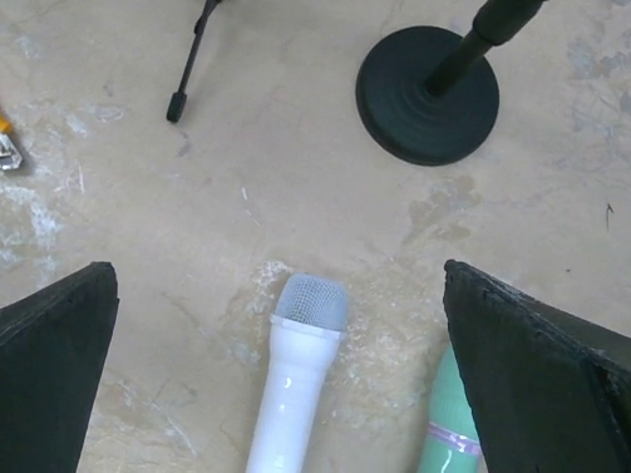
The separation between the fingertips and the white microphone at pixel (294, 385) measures 0.206 meters.
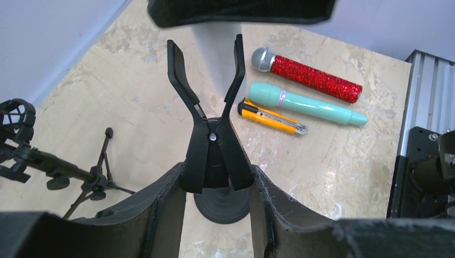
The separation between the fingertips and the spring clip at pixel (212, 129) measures 0.037 meters.
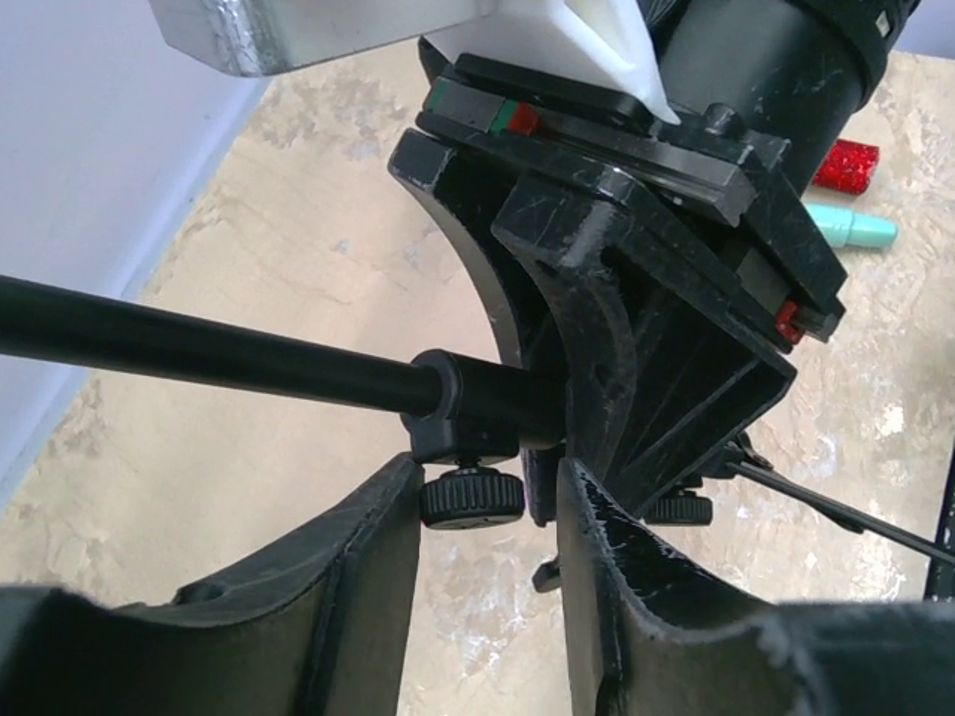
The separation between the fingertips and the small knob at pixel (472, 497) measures 0.022 meters.
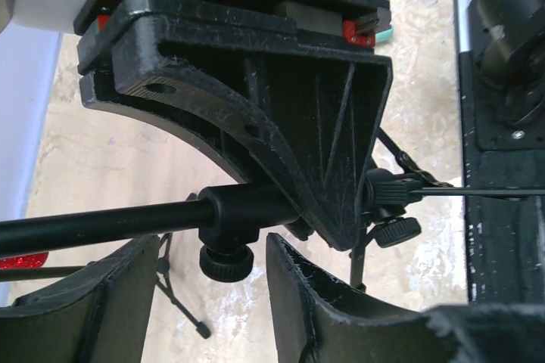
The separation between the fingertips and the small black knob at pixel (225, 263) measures 0.028 meters.
